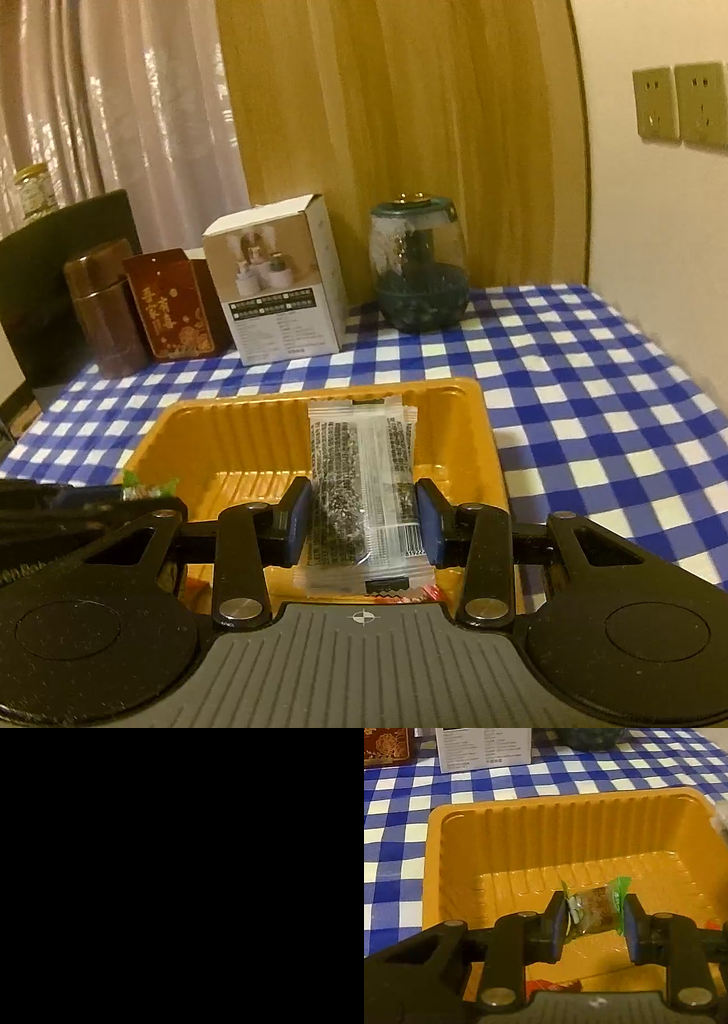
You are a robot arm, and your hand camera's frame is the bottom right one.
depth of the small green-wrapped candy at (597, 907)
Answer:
14.6 cm
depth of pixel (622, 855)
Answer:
33.8 cm
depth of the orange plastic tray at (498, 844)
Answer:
30.4 cm
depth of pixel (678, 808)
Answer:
32.0 cm
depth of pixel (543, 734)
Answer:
53.8 cm
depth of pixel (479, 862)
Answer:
30.9 cm
